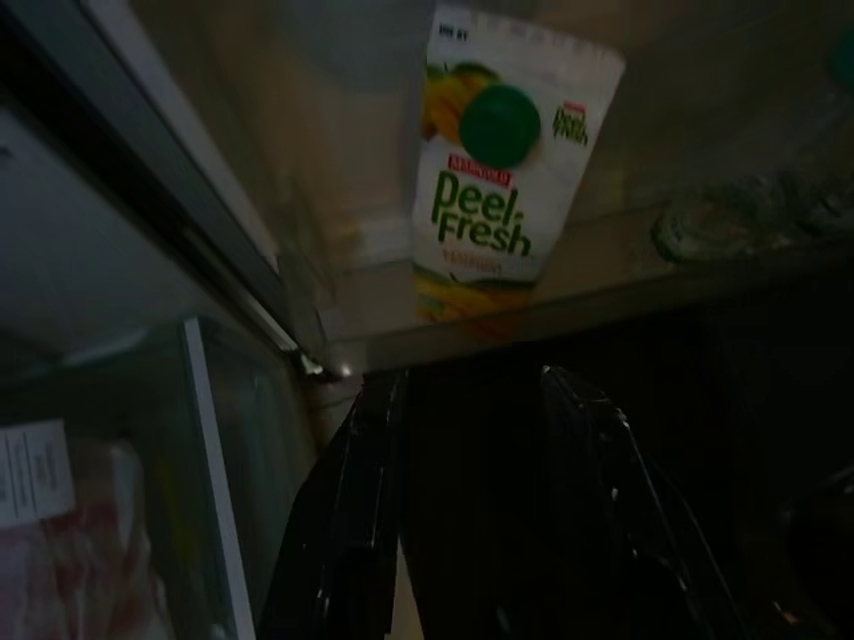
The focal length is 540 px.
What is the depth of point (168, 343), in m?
0.41
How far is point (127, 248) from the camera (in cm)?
30.3
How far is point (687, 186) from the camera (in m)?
0.40
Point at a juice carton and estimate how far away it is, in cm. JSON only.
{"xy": [506, 160], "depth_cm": 22.7}
